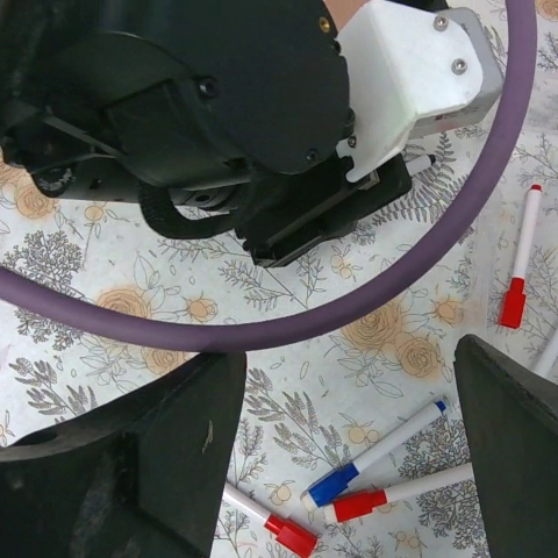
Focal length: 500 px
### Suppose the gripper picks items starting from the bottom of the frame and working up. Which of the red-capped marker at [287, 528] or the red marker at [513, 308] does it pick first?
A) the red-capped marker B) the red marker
A

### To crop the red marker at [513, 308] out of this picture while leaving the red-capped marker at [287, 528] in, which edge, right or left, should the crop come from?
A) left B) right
B

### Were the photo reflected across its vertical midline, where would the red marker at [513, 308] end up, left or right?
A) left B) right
A

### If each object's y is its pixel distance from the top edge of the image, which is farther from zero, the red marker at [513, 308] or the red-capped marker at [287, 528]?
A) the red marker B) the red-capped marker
B

